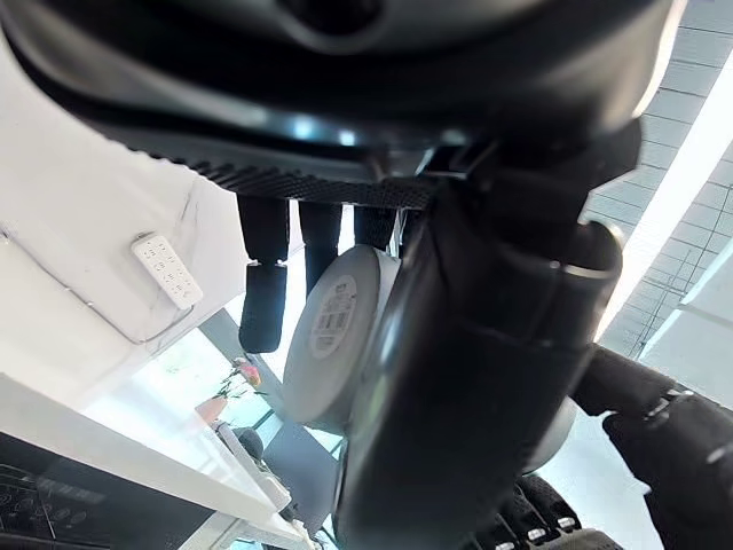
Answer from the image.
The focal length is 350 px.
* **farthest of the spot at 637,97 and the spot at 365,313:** The spot at 365,313
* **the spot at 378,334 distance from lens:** 7 cm
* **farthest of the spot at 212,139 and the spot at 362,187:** The spot at 362,187
